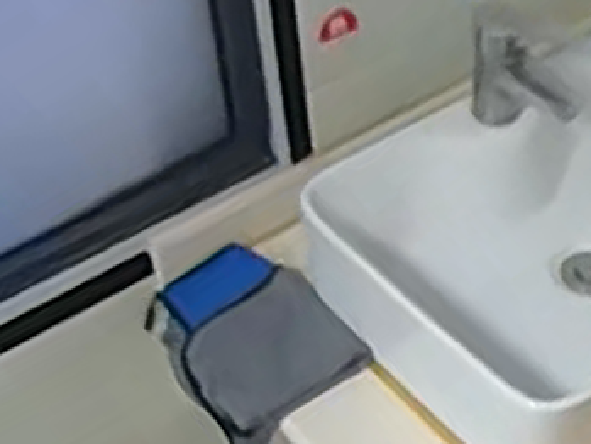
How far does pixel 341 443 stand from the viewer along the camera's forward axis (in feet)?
3.981

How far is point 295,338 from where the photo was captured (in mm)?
1290

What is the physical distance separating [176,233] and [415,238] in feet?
0.899

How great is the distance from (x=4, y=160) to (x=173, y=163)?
0.185 metres

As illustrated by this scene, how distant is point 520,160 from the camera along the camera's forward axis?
1383mm

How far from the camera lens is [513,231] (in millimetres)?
1366

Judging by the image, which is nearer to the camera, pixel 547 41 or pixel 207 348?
pixel 207 348

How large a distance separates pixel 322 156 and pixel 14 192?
1.140ft

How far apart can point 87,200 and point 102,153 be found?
5.9cm

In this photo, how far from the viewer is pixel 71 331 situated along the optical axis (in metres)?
1.364

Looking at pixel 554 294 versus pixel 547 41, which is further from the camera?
pixel 547 41

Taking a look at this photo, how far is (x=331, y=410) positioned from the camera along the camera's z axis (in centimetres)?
123.8

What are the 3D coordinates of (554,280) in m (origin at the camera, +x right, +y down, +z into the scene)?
(0.285, 0.065, 1.353)

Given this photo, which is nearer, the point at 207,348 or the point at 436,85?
the point at 207,348

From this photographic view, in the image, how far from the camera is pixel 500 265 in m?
1.356

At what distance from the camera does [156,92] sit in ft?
4.787

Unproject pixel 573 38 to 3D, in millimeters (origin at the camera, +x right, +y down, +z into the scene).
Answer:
(347, -230, 1528)

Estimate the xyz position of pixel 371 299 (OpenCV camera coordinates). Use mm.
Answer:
(78, 79, 1277)

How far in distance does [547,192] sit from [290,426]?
15.98 inches

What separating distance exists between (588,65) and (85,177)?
0.599 metres

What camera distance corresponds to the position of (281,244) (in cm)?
146.1
